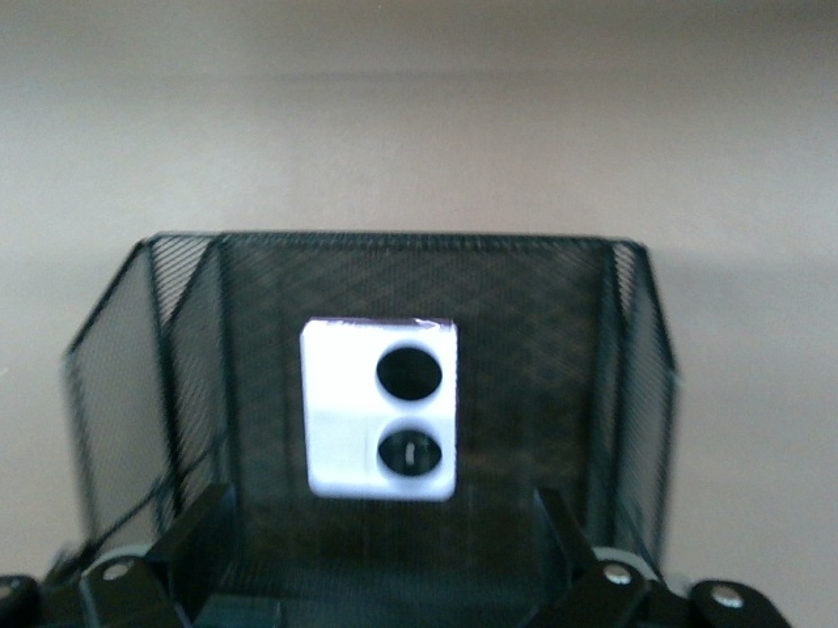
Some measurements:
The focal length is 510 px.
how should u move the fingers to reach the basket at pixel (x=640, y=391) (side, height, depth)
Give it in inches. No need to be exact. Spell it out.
right by five inches, then up by one inch, then forward by three inches
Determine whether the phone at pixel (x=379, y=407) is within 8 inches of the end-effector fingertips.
yes
